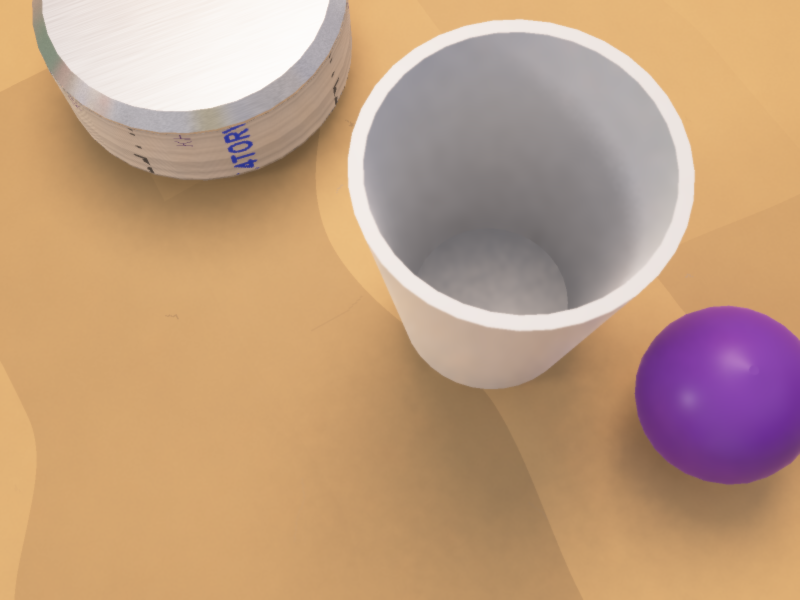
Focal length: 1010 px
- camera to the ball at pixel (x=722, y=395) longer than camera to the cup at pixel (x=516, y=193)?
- No.
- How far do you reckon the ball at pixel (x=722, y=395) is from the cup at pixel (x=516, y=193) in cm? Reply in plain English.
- Roughly 7.4 cm in a straight line.
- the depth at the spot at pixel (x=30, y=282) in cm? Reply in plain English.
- About 27.8 cm from the camera.
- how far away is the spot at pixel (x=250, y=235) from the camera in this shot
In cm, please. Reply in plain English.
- It's roughly 28.3 cm from the lens.
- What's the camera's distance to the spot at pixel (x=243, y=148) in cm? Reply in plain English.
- Looks like 27.2 cm.
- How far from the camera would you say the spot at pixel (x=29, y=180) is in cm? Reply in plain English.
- Approximately 28.9 cm.
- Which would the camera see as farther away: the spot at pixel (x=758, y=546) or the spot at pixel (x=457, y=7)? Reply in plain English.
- That's the spot at pixel (x=457, y=7).
